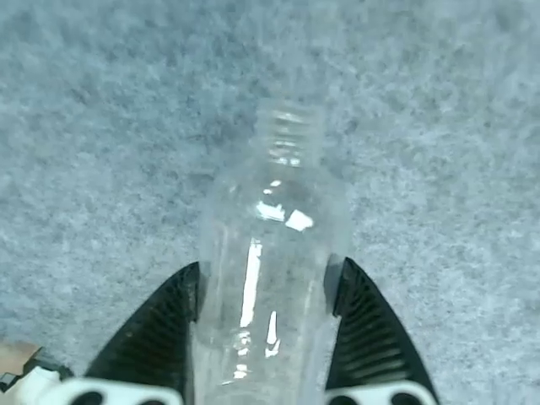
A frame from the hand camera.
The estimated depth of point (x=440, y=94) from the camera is 11 cm.
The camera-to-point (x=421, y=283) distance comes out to 13 cm.
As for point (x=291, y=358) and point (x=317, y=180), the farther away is point (x=291, y=358).
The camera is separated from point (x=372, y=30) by 10 cm.
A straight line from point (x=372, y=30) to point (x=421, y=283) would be 8 cm long.
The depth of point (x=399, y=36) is 10 cm.
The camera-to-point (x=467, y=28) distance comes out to 10 cm.
